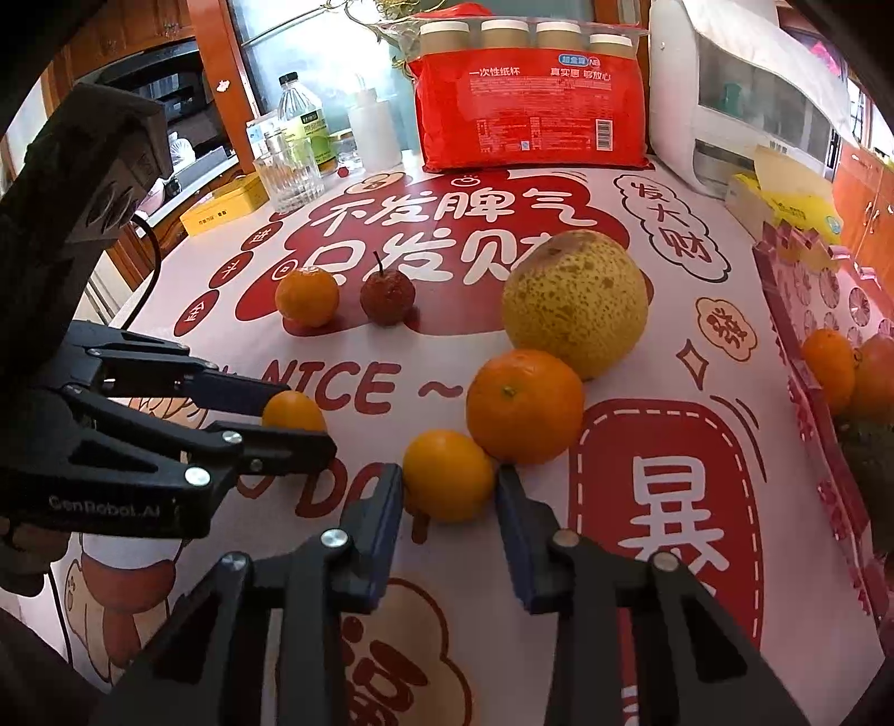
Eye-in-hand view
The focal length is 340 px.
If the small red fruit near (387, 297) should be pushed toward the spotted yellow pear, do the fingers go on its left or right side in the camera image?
Left.

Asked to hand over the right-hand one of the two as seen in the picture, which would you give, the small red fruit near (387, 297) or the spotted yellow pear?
The spotted yellow pear.

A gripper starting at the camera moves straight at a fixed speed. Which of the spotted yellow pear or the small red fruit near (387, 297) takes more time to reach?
The small red fruit.

